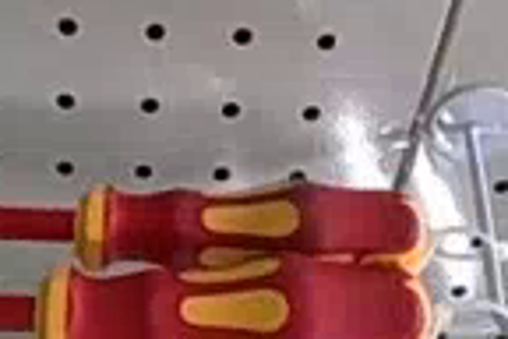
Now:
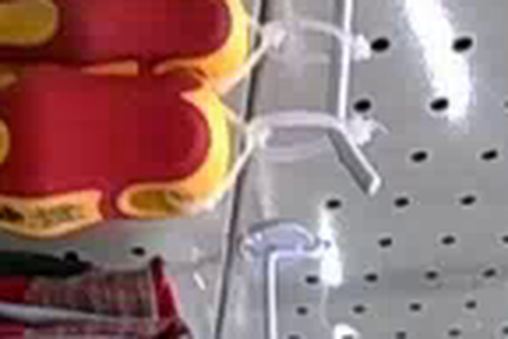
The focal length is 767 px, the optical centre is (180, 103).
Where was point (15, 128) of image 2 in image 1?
[292, 301]
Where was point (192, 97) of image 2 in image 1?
[411, 284]
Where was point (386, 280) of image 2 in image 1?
out of view
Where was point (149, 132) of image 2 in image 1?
[385, 309]
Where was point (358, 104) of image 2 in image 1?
[455, 290]
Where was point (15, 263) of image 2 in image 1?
out of view
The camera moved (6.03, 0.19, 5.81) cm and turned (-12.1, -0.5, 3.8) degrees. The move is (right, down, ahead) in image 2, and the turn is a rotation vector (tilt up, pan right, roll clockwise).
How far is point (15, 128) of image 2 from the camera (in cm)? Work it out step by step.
Same point in image 1: (292, 301)
Lens distortion: small
Without the rotation = (292, 301) rotated by (12.1, 0.5, -3.8) degrees = (303, 127)
Parallax in x = 303 - 15 = 288 px
Pixels from centre = 303 - 180 = 123 px
Depth = (focal length × move right - pixels from centre × move ahead) / parallax = (767 × 6.03 - 123 × 5.81) / 288 = (4625.01 - 714.63) / 288 = 3910.38 / 288 = 13.6 cm
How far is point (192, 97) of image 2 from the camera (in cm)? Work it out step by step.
Same point in image 1: (411, 284)
Lens distortion: small
Without the rotation = (411, 284) rotated by (12.1, 0.5, -3.8) degrees = (419, 104)
Parallax in x = 419 - 192 = 227 px
Pixels from centre = 419 - 180 = 239 px
Depth = (focal length × move right - pixels from centre × move ahead) / parallax = (767 × 6.03 - 239 × 5.81) / 227 = (4625.01 - 1388.59) / 227 = 3236.42 / 227 = 14.3 cm
